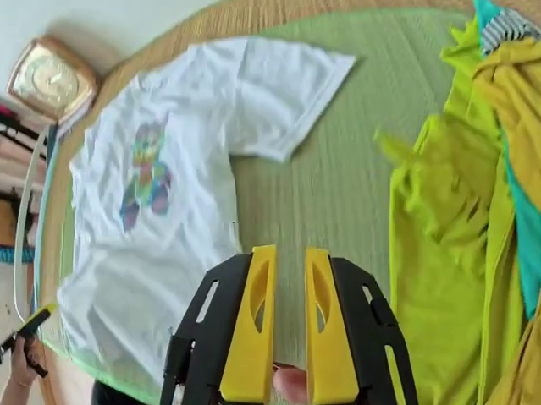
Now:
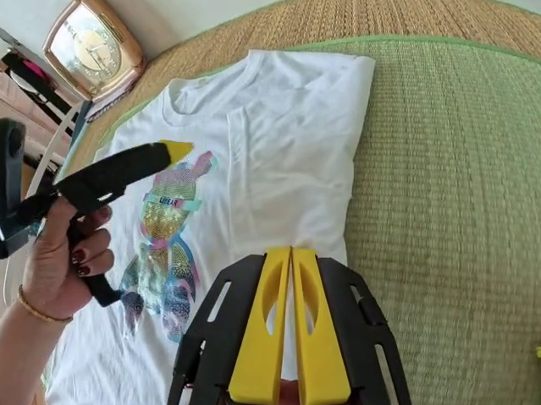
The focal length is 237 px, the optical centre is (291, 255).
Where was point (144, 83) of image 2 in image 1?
[103, 97]
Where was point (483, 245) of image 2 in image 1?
[324, 137]
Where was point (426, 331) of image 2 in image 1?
[295, 190]
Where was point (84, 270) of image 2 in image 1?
moved
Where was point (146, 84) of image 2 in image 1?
[106, 98]
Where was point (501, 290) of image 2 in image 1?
[339, 157]
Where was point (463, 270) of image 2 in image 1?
[312, 153]
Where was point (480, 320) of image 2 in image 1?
[327, 177]
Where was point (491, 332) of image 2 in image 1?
[336, 182]
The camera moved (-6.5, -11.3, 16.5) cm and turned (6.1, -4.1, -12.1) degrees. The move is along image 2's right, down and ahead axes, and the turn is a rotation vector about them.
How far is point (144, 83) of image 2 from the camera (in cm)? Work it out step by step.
Match in image 1: (103, 97)
Lens distortion: too large to triangulate
Depth by eye ≈ 52.3 cm
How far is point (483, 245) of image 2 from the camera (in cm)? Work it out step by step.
Match in image 1: (324, 137)
Lens distortion: too large to triangulate
Depth by eye ≈ 16.8 cm
